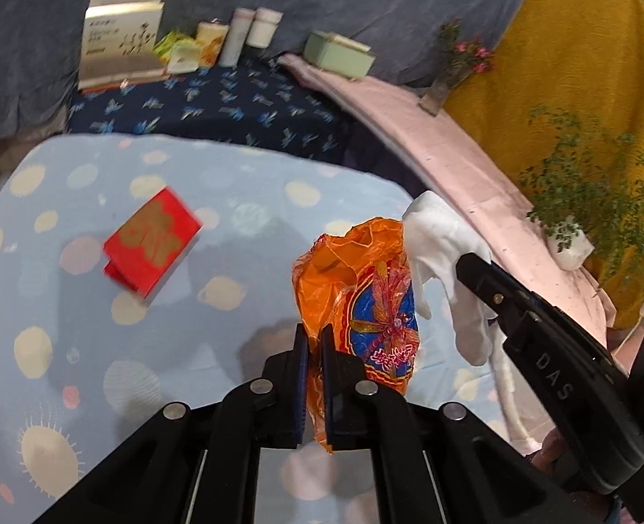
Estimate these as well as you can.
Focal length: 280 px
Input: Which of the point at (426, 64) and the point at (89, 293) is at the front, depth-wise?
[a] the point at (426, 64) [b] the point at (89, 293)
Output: b
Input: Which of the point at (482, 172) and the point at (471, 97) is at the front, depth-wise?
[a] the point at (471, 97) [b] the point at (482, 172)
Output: b
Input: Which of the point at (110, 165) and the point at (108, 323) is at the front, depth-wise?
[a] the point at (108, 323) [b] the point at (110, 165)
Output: a
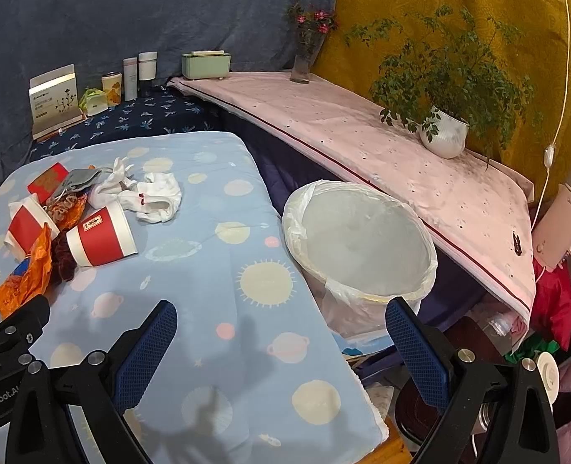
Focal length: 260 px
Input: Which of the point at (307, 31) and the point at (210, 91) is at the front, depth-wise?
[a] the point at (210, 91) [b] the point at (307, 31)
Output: a
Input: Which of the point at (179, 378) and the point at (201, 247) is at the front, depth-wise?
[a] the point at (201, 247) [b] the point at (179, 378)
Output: b
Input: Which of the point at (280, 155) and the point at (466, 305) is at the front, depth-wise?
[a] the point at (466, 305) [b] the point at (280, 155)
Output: a
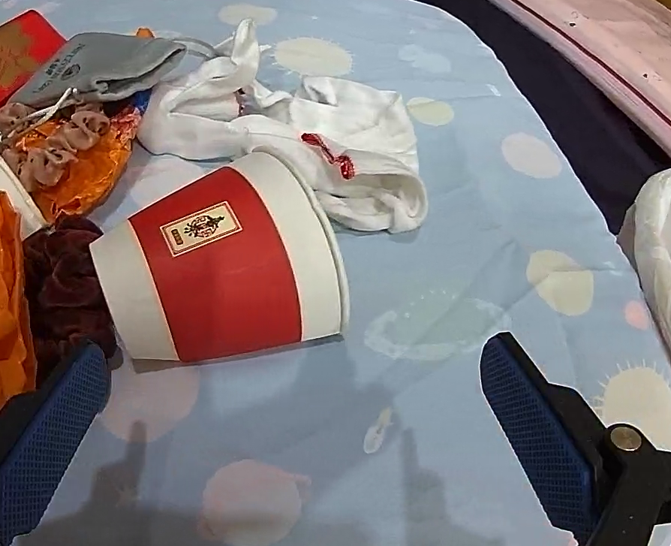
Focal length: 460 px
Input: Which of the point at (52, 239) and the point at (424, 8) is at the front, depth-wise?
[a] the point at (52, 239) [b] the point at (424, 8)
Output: a
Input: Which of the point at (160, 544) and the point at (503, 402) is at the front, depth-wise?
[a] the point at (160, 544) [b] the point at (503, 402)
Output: b
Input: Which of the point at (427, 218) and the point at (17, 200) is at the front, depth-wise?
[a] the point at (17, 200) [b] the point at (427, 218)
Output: a
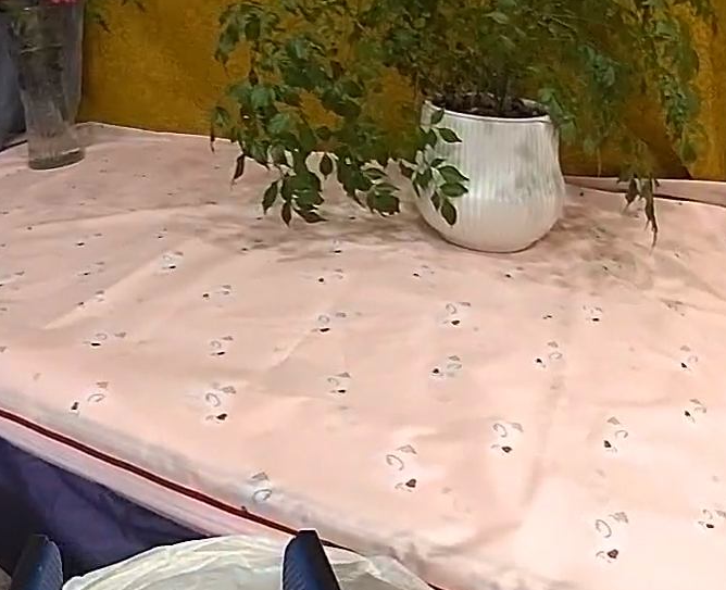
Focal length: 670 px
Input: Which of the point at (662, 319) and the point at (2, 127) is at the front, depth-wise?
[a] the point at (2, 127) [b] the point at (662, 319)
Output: b
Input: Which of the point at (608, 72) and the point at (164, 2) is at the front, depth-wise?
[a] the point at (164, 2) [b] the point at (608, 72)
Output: b
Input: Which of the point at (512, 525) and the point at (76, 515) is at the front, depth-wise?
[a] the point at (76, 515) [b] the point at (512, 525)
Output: b
